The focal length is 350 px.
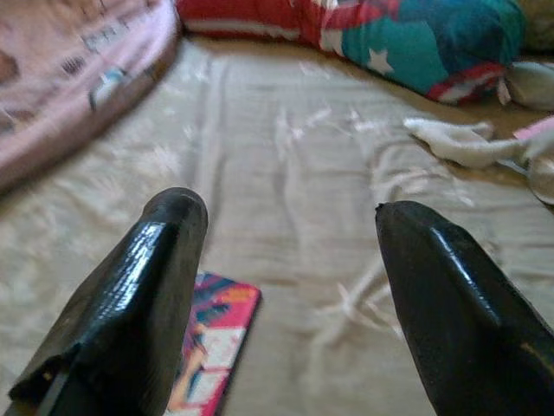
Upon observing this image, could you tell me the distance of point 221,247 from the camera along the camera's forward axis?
43.9 centimetres

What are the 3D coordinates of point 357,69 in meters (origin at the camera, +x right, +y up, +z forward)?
(0.187, 0.303, 0.770)

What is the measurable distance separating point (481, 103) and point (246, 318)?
2.018 feet

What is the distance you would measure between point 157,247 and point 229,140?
1.795ft

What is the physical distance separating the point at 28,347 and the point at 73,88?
1.559ft

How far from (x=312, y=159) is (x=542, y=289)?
1.149ft

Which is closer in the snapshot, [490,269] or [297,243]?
[490,269]

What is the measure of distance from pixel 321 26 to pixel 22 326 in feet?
2.49

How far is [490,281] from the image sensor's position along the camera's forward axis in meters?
0.06

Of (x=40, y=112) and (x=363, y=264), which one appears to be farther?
(x=40, y=112)

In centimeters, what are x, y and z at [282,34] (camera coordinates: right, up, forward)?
(2.3, 41.7, 84.1)

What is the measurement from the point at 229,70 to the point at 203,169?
1.109 feet

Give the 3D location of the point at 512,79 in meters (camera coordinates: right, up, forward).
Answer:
(0.470, 0.246, 0.668)

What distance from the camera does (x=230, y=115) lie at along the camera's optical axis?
65.2cm

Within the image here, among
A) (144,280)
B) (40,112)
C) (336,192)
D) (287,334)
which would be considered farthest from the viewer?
(40,112)

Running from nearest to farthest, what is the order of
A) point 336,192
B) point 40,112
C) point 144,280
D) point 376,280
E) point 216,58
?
1. point 144,280
2. point 376,280
3. point 336,192
4. point 40,112
5. point 216,58

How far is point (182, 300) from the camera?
77 mm

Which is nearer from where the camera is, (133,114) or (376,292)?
(376,292)

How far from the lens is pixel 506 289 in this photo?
0.06 meters

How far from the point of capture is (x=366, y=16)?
26.98 inches

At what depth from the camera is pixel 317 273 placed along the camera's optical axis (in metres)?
0.42

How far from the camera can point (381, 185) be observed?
530 millimetres

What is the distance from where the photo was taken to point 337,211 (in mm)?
491
